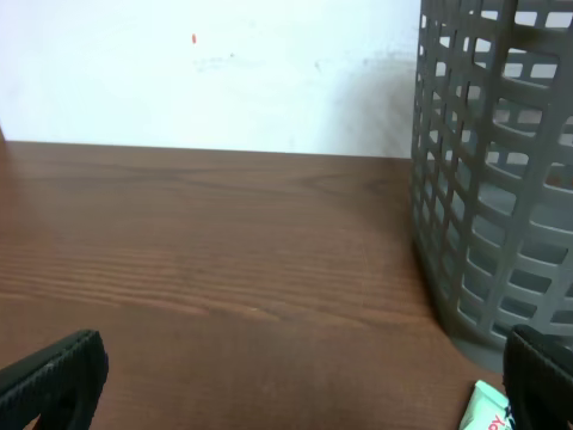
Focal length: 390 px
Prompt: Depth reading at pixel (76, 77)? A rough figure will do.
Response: It's about 61 centimeters away.

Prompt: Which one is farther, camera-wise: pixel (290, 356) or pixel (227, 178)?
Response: Pixel (227, 178) is further.

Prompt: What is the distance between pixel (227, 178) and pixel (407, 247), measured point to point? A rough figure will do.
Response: 26 centimeters or so.

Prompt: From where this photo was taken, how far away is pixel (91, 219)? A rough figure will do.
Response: About 45 centimeters from the camera.

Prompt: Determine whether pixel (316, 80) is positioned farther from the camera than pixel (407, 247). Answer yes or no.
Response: Yes

